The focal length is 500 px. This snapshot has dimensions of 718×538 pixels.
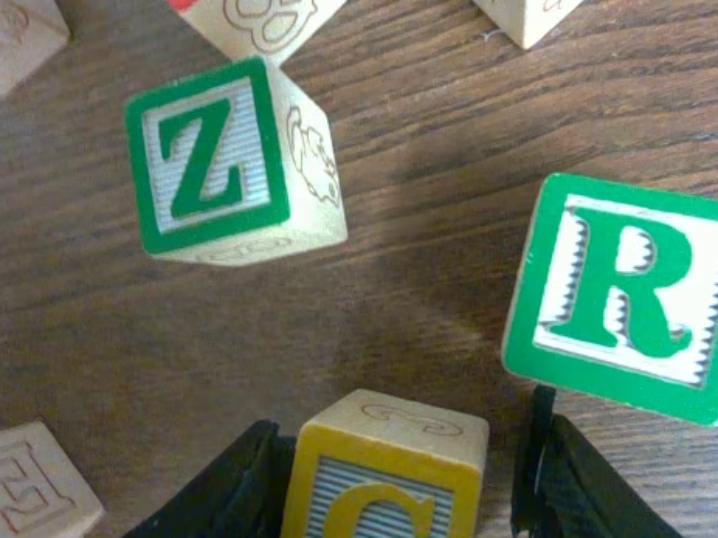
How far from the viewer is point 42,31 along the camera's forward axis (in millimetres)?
134

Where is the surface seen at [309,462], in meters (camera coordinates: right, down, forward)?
(-0.008, 0.031, 0.080)

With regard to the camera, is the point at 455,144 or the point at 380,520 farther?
the point at 455,144

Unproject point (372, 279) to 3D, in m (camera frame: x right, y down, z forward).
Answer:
(0.003, 0.002, 0.112)

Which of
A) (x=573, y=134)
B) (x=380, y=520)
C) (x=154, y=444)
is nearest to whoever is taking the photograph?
(x=380, y=520)

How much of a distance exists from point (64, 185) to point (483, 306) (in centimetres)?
11.6

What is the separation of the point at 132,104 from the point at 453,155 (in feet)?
0.212

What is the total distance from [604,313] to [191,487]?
6.1 centimetres

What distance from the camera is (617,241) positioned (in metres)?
0.071

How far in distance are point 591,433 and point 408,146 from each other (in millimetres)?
71

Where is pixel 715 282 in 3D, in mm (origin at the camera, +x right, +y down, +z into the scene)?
(49, 2, 67)

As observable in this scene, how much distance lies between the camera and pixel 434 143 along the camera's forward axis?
11.0cm

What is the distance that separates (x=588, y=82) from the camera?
0.101m

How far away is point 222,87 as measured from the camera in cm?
9.0

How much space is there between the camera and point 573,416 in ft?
0.324

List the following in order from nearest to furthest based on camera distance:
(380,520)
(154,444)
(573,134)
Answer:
(380,520) < (573,134) < (154,444)

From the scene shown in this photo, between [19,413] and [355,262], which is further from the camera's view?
[19,413]

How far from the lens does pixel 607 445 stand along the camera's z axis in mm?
97

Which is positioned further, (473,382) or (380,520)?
(473,382)

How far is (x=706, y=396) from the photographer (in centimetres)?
6.6

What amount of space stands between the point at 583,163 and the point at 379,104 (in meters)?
0.046

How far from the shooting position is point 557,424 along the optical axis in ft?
0.275
